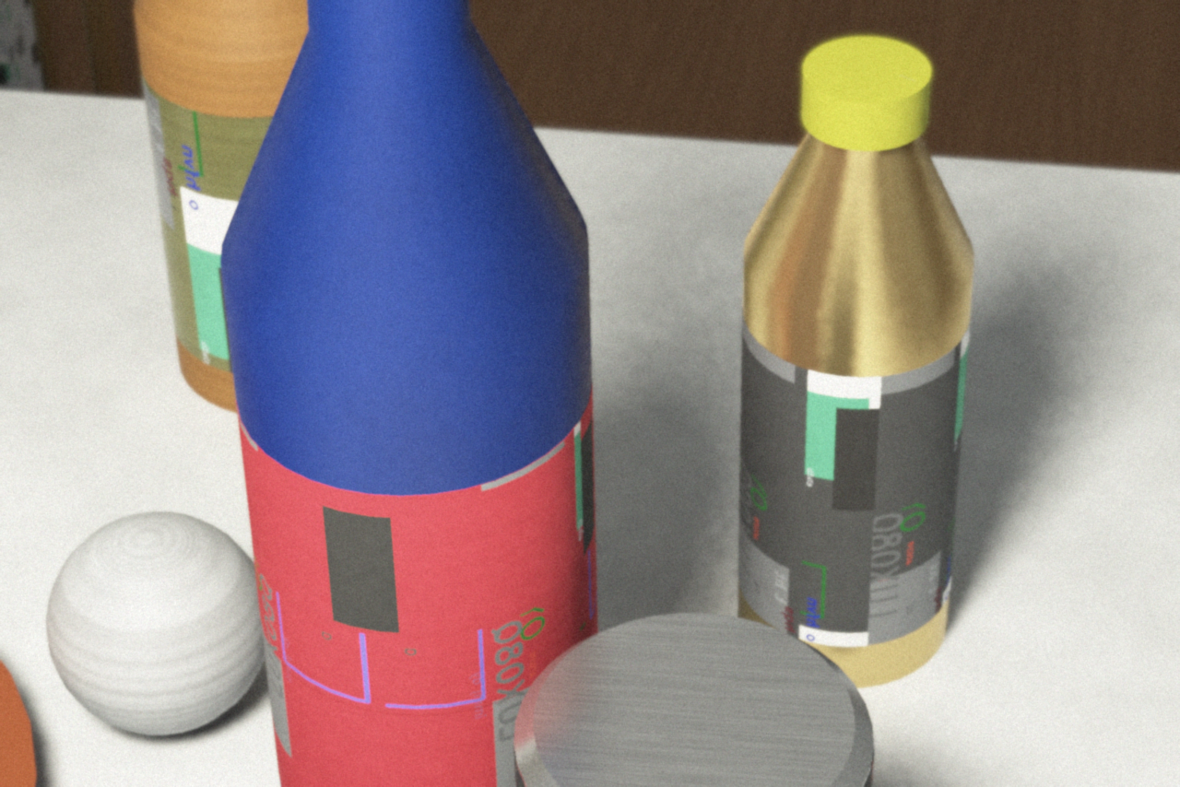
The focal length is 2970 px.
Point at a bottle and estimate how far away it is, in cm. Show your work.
Pixel: (855, 373)
Opposite edges: (741, 353), (966, 369)
Apparent size = √((966 - 741)² + (369 - 353)²) = 226 px
Physical size ≈ 5.5 cm
Depth = focal length · physical size / apparent size = 2970 · 5.5 / 226 = 72.3 cm
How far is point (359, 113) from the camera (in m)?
0.571
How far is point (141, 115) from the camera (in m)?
1.004
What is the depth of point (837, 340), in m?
0.706
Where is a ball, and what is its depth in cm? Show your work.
Pixel: (156, 623)
Opposite edges: (140, 513), (165, 733)
Apparent size = √((165 - 140)² + (733 - 513)²) = 221 px
Physical size ≈ 5.5 cm
Depth = focal length · physical size / apparent size = 2970 · 5.5 / 221 = 73.9 cm
